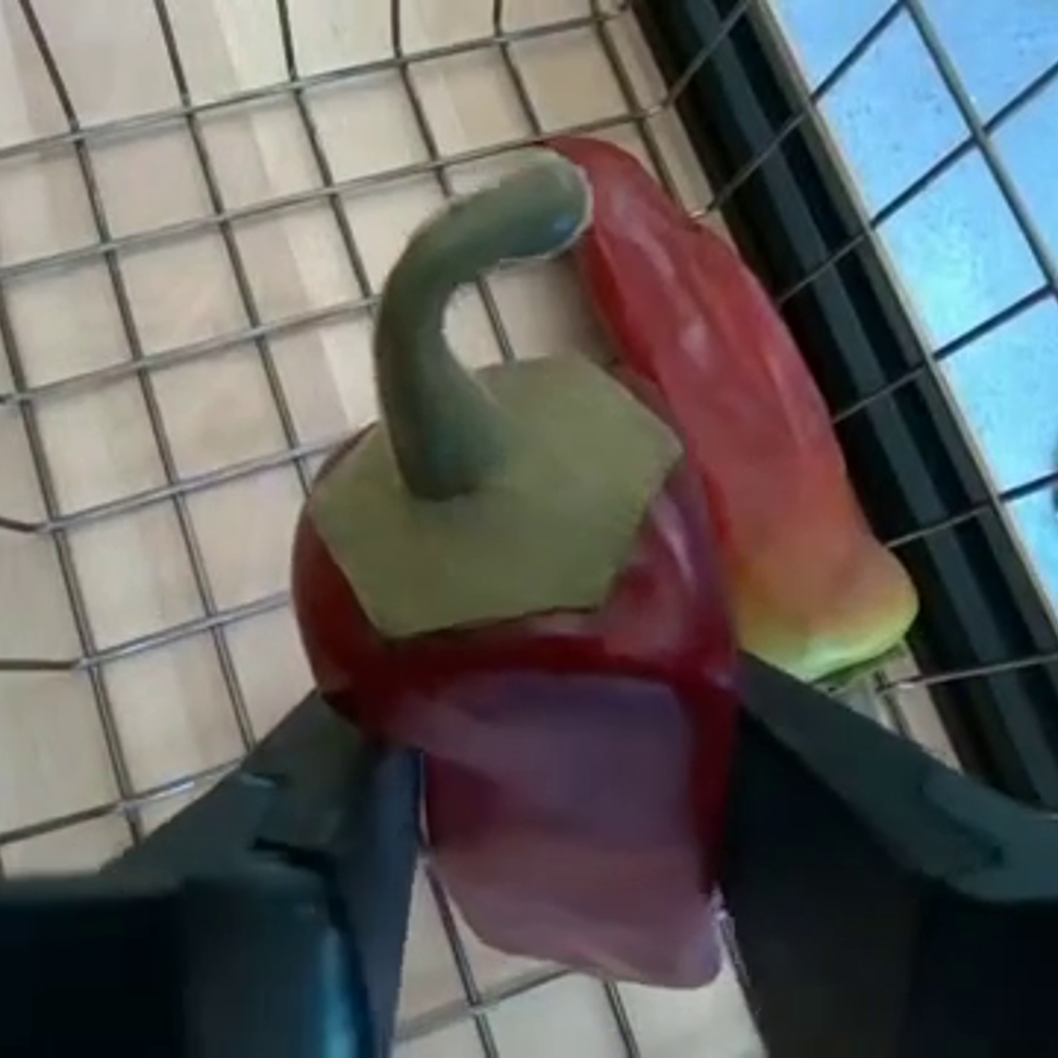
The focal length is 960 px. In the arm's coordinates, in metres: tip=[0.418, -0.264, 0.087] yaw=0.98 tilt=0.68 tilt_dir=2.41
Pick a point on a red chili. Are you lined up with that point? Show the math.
Red chili: at (586, 589)
Spot straight below the gripper: (541, 692)
Offset right in the image ≈ -0.003 m
Offset up in the image ≈ 0.003 m
Image right, in the arm's axes = (cos(yaw), sin(yaw)) = (cos(0.98), sin(0.98)) = (0.557, 0.830)
Image up, in the arm's axes = (-sin(yaw), cos(yaw)) = (-0.830, 0.557)
Move = offset right · image right + offset up · image up = -0.003 · (0.557, 0.830) + 0.003 · (-0.830, 0.557) = (-0.004, -0.001) m
Goal = tip + move = (0.418, -0.264) + (-0.004, -0.001) = (0.414, -0.265) m
Length of the move = √((-0.004)² + (-0.001)²) = 0.004 m
Lined up (within 0.02 m)? 0.004 < 0.02, so yes
